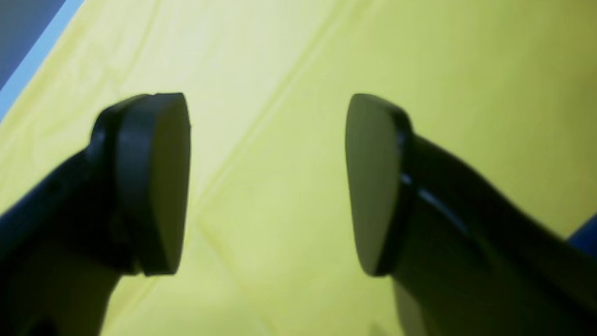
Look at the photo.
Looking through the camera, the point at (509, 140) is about 18.8 cm away.
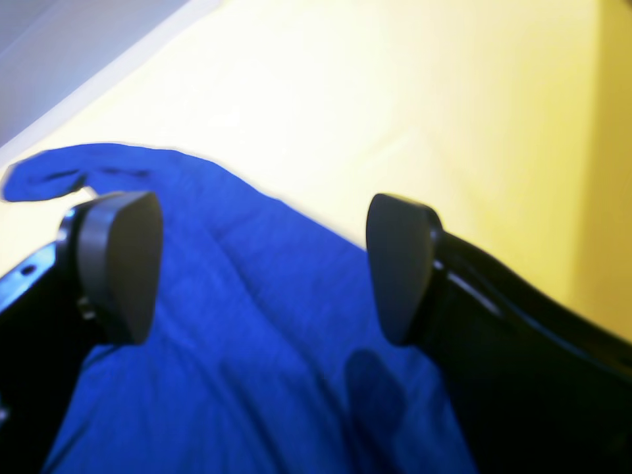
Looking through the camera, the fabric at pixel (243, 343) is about 27.5 cm away.
